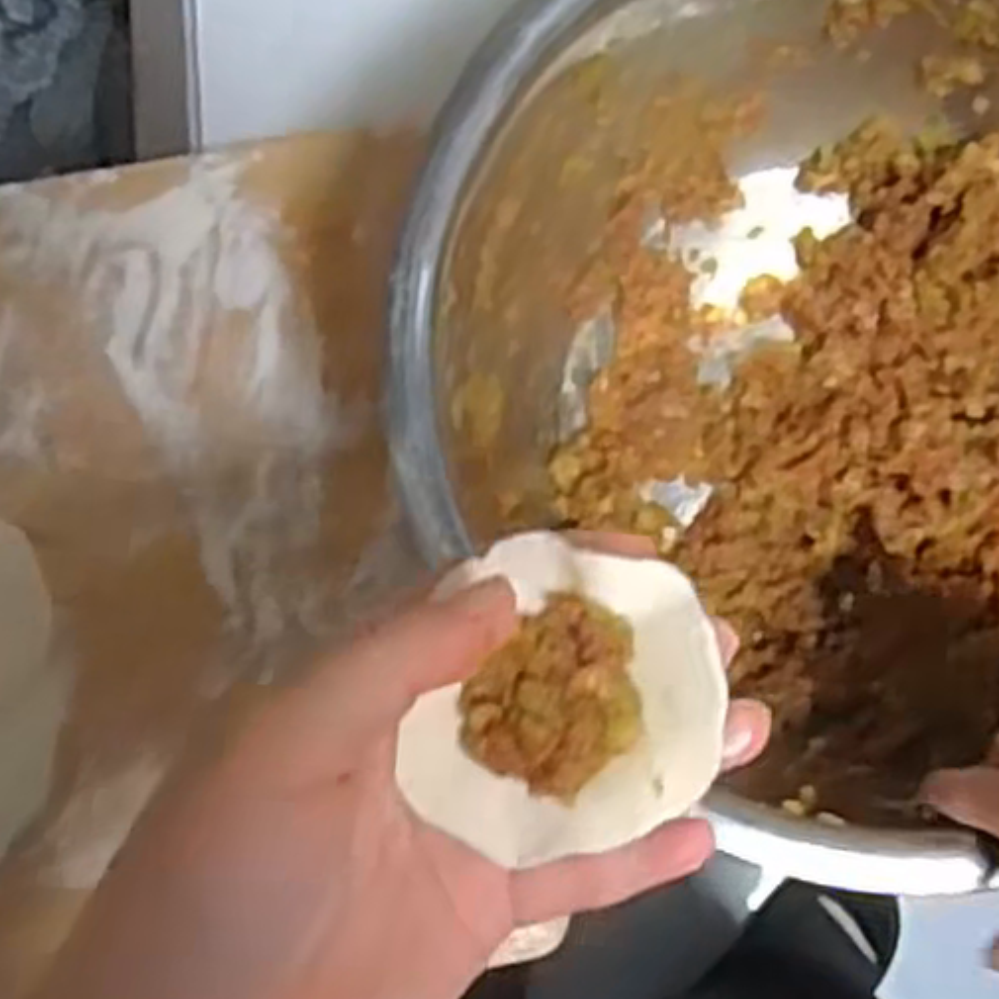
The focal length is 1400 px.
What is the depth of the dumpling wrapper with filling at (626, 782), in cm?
28.7
